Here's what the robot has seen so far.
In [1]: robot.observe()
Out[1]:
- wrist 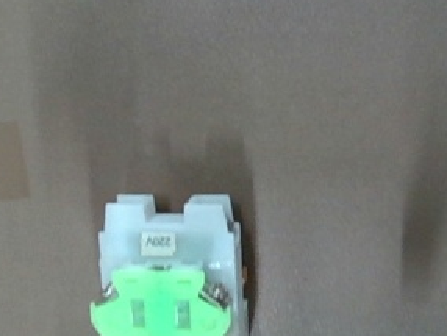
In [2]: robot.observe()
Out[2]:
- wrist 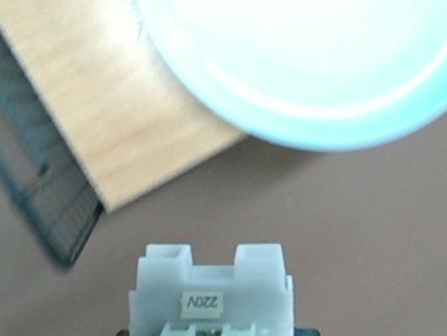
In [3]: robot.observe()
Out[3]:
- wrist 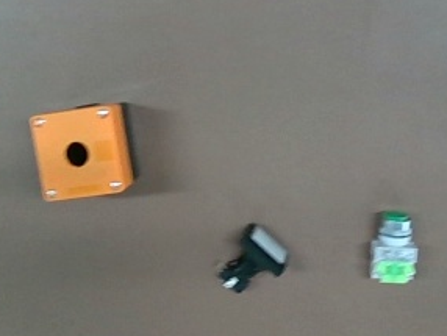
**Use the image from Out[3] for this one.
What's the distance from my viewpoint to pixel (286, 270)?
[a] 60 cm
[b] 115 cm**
a

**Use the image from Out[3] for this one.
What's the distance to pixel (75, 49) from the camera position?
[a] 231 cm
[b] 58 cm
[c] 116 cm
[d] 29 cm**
b

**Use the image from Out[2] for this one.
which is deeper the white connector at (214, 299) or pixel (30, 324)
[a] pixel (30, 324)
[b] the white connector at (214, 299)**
a

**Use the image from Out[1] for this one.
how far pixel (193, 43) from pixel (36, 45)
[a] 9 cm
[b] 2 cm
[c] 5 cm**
c

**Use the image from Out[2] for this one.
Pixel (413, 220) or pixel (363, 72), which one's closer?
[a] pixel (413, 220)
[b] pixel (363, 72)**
b

